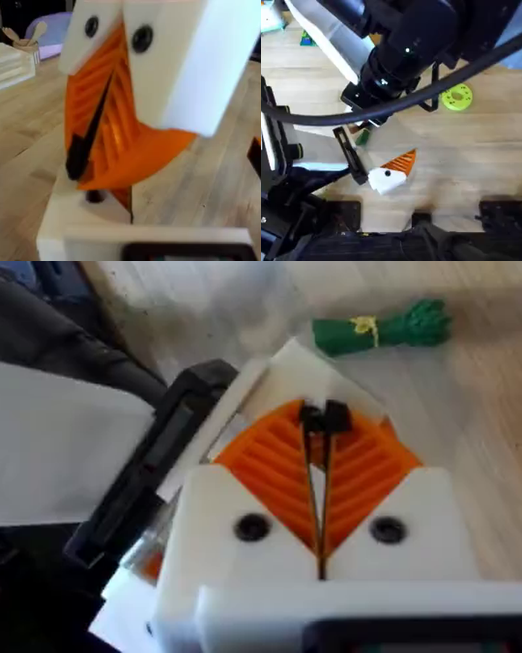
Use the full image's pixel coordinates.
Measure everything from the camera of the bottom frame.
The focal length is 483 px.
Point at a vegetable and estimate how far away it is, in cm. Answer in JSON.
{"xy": [385, 327], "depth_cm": 35.2}
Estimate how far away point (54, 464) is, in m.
0.168
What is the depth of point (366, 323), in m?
0.355
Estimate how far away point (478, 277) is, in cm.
35.9
